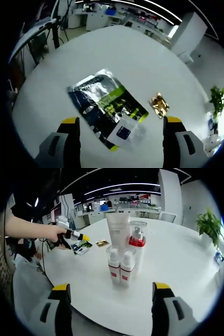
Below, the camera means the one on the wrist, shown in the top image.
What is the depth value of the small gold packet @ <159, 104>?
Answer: 188 mm
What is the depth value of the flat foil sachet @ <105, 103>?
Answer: 148 mm
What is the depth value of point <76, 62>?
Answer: 186 mm
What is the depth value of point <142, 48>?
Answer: 370 mm
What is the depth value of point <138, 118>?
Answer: 150 mm
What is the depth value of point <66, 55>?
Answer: 190 mm
